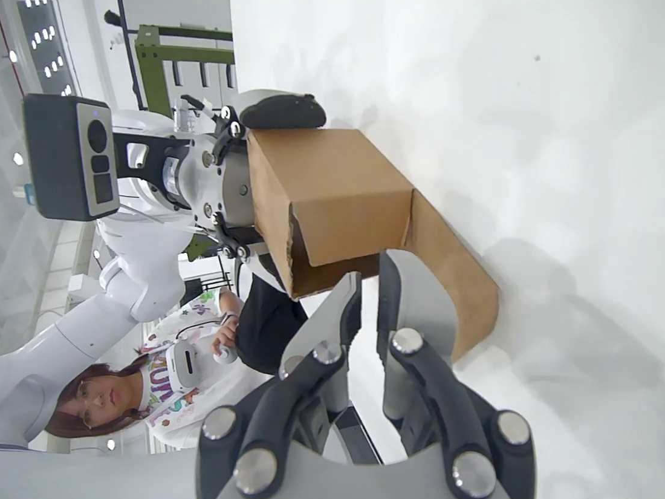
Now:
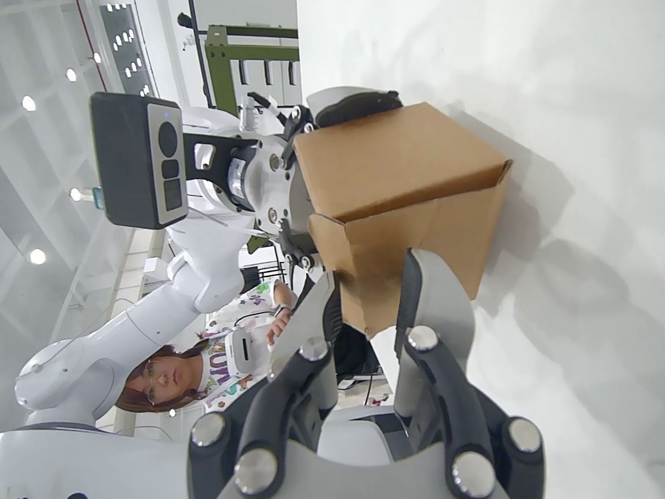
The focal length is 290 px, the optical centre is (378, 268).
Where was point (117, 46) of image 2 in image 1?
[36, 44]
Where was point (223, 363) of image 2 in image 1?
[165, 379]
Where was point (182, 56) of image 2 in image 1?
[109, 55]
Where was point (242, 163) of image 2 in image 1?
[175, 161]
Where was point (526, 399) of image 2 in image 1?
hidden
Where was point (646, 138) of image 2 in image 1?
[494, 133]
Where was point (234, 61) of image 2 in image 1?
[167, 62]
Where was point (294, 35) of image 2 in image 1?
[228, 38]
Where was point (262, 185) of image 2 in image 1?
[196, 181]
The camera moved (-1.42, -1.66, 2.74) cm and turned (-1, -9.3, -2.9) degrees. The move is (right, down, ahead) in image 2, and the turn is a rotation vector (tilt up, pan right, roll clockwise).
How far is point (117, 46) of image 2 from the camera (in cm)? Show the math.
In image 1: (36, 44)
Lens distortion: too large to triangulate
Depth ≈ 463.9 cm
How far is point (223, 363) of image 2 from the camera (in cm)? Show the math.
In image 1: (165, 379)
Lens distortion: too large to triangulate
Depth ≈ 91.8 cm
